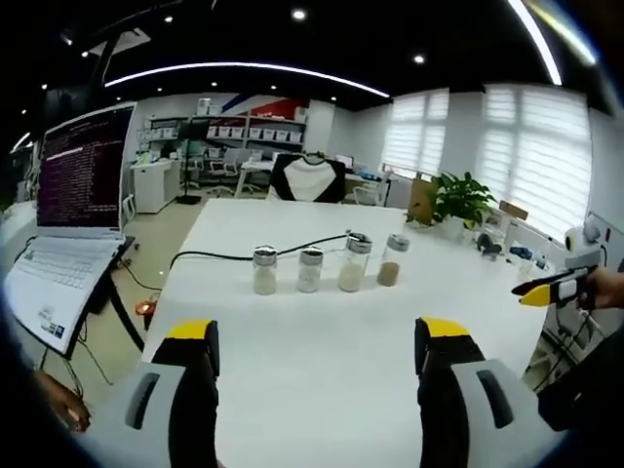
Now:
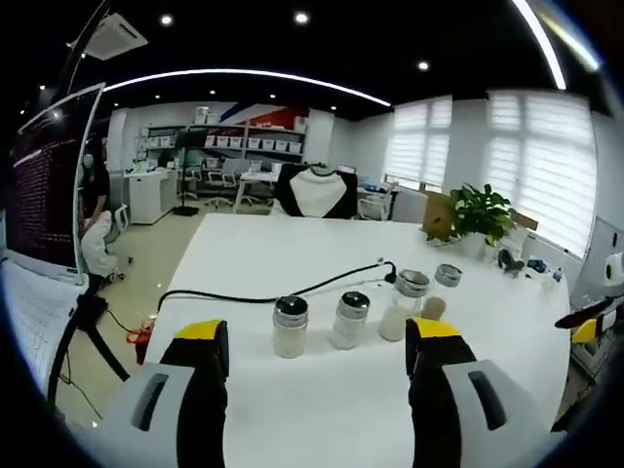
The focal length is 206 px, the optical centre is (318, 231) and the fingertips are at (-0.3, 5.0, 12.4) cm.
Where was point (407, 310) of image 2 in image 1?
[361, 268]
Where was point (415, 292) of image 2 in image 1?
[361, 249]
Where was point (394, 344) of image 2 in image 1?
[349, 295]
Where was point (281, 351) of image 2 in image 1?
[260, 290]
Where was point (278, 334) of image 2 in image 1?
[257, 275]
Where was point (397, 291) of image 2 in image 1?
[349, 249]
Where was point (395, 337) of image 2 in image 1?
[350, 288]
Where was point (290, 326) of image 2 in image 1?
[264, 266]
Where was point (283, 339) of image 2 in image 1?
[261, 281]
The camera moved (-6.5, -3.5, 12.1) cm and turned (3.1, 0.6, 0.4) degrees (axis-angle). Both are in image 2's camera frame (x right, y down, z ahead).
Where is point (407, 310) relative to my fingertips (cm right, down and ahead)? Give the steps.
Same point in image 1: (361, 268)
Lens distortion: too large to triangulate
Depth by eye: about 28.6 cm
Right of the camera: about 14.0 cm
Down from the camera: about 12.4 cm
From the fingertips = (right, down, depth) - fingertips = (14.0, 12.4, 28.6) - (-0.3, 5.0, 12.4) = (14.3, 7.4, 16.2) cm
Would closing now pinch that exact spot? no
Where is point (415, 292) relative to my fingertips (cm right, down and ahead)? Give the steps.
Same point in image 1: (361, 249)
Lens distortion: too large to triangulate
Depth by eye: about 27.4 cm
Right of the camera: about 14.6 cm
Down from the camera: about 9.2 cm
From the fingertips = (right, down, depth) - fingertips = (14.6, 9.2, 27.4) - (-0.3, 5.0, 12.4) = (14.9, 4.2, 15.0) cm
Would closing now pinch that exact spot? no
